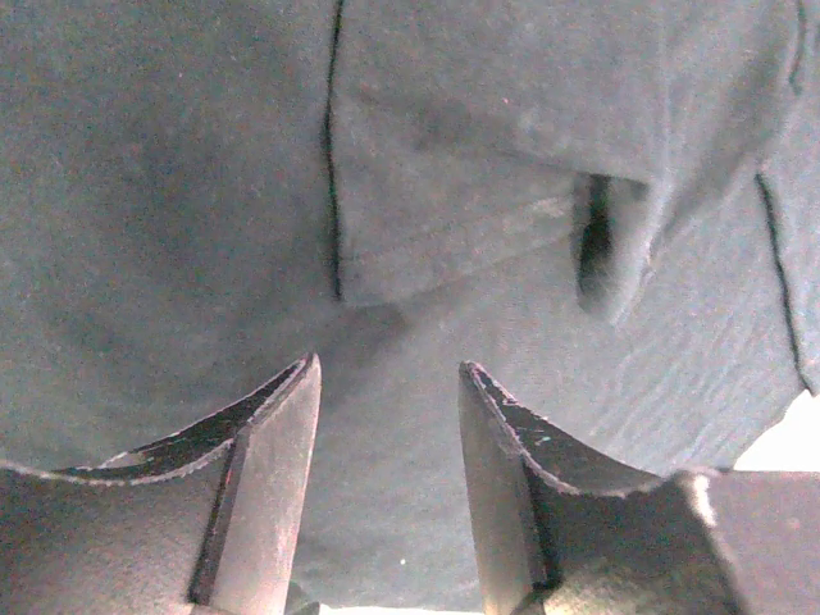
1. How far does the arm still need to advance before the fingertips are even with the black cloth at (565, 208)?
about 3.0 inches
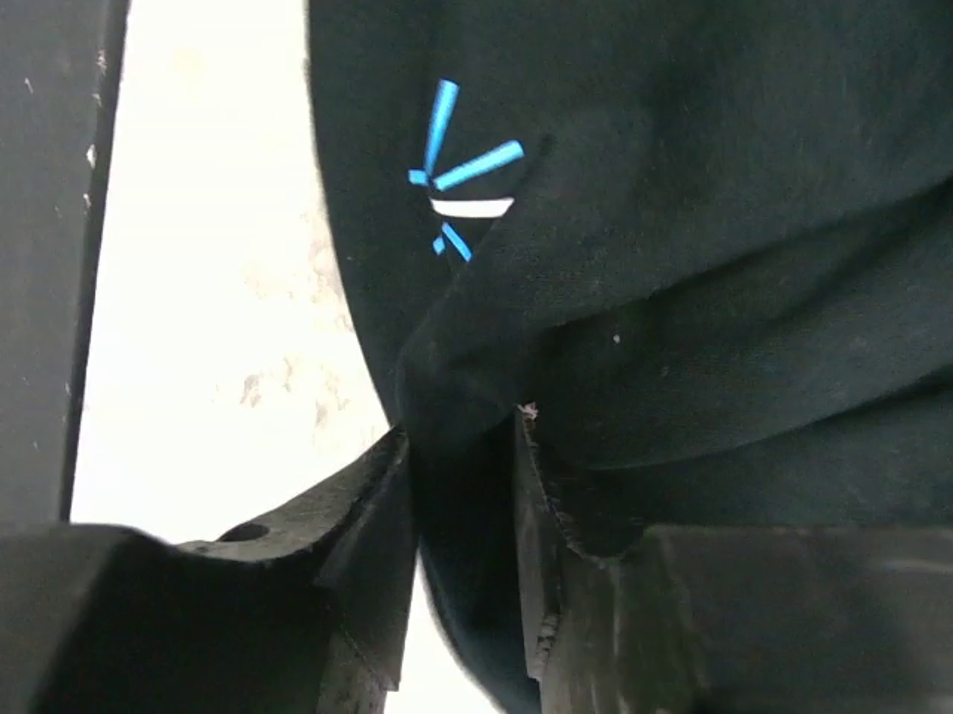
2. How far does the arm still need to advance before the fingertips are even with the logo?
about 1.6 inches
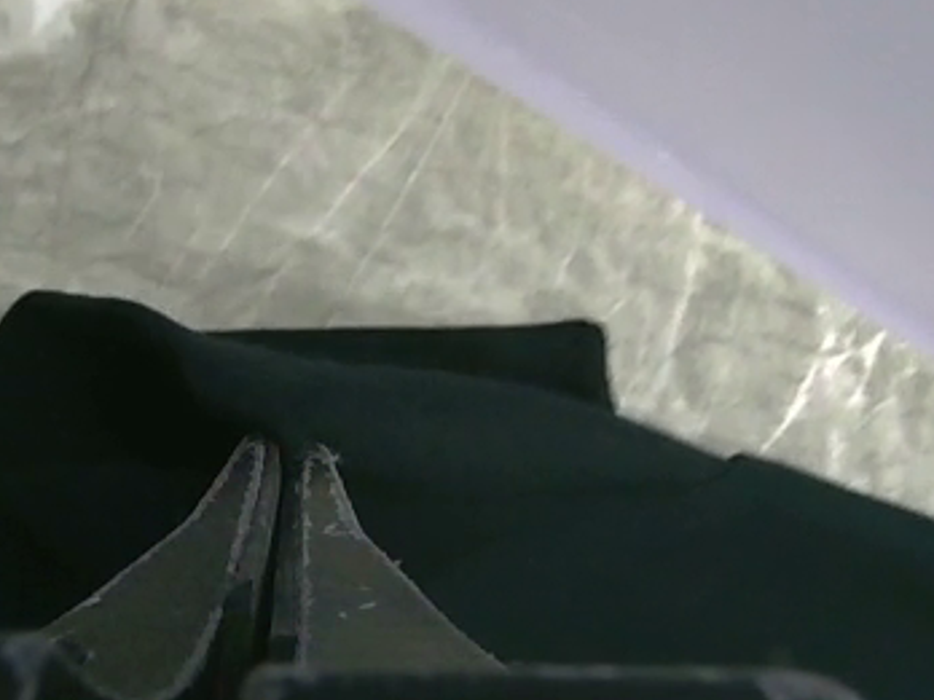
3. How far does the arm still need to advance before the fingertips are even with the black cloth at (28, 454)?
about 1.3 inches
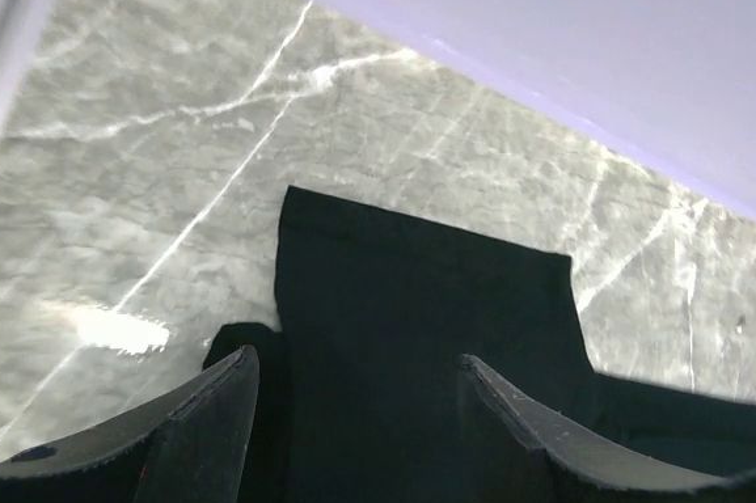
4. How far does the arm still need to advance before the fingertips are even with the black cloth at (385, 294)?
about 4.4 inches
